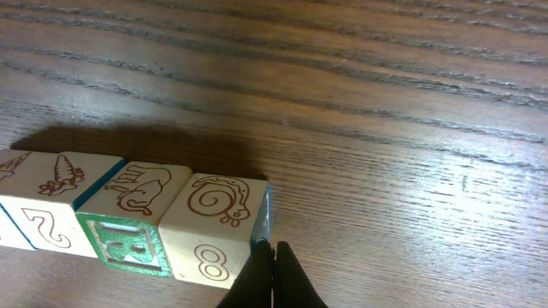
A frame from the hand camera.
**Question:** Let me know the depth of the spot at pixel [407, 49]. Roughly is fine.
**Answer:** 74 mm or so.

**Question:** Less than 30 mm between the lens and the spot at pixel [386, 20]?
**Answer:** No

**Question:** Depth-wise, the spot at pixel [187, 115] or the spot at pixel [458, 19]: which comes first?
**Answer:** The nearer one is the spot at pixel [458, 19].

**Question:** How far is the spot at pixel [183, 40] from where the picture was taken? Roughly is fine.
**Answer:** 84 mm, roughly.

